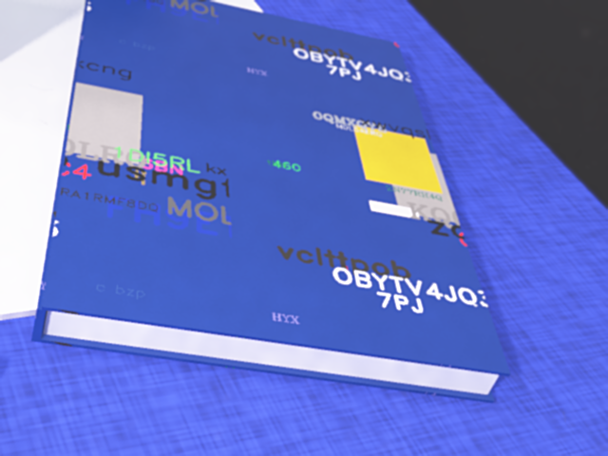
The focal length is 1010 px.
Please report the distance between the lens and point (238, 347). In mm, please. Roughly is fine. Digits only.
=> 247
The book at (258, 206) is how far from the camera (mm)? Roughly is fine. Digits only.
=> 284
How far does point (164, 276) lie from the point of view of this shot (mm)? Roughly is fine. Digits only.
=> 249
what depth is point (485, 426) at
In mm, please. Roughly is fine. Digits only.
=> 262
what is distance of point (180, 236) to the camera
In mm, please. Roughly is fine. Digits only.
=> 263
Check: point (78, 203) nearer than 400 millimetres to camera?
=> yes
Estimate how far the book at (258, 206) lies from point (485, 426) in the physical scene. In mm, please. Roughly is fine. Digits only.
=> 86
Tell me the distance from the viewpoint to point (109, 54). In mm, please. Roughly is fine. Digits only.
=> 323
